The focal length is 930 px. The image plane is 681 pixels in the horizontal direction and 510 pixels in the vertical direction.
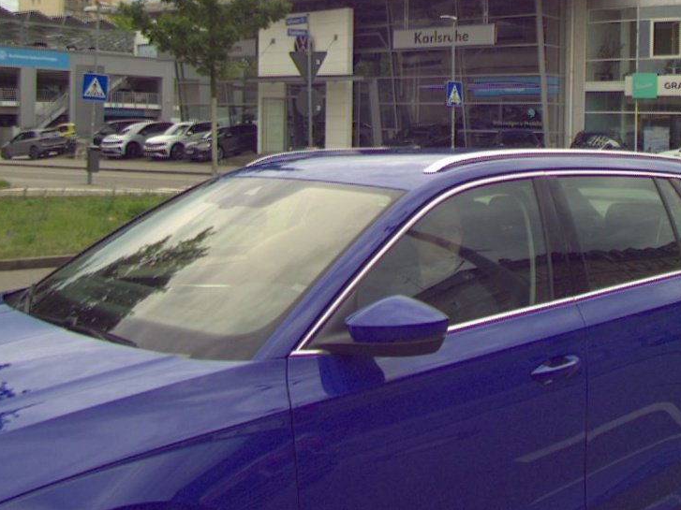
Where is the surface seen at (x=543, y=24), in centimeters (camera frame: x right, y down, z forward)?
(781, -841, 3453)

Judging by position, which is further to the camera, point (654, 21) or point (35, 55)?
point (35, 55)

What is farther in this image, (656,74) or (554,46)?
(554,46)

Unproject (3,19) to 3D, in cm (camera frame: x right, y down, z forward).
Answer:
(-2516, -1693, 6896)

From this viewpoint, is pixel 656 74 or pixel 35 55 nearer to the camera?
pixel 656 74

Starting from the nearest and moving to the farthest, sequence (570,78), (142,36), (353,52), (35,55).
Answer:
(142,36)
(570,78)
(353,52)
(35,55)

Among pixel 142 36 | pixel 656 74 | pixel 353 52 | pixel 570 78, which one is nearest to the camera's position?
pixel 142 36

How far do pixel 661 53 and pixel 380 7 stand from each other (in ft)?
41.4

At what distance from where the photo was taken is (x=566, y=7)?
36034mm

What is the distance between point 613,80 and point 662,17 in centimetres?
297

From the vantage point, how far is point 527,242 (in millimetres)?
4279

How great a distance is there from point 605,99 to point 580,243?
114 ft

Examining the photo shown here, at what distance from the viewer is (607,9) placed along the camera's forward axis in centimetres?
3642

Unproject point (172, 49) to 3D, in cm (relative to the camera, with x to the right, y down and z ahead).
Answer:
(-296, -351, 1631)

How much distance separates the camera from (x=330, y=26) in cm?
3911

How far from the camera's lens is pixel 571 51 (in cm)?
3598

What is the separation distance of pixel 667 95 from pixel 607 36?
11.4 ft

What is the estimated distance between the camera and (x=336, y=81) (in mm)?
39070

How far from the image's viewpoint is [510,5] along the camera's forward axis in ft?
140

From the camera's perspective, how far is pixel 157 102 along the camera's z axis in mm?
79247

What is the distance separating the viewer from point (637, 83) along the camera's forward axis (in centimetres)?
3416

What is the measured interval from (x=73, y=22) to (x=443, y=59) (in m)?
32.5

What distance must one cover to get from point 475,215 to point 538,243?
114cm
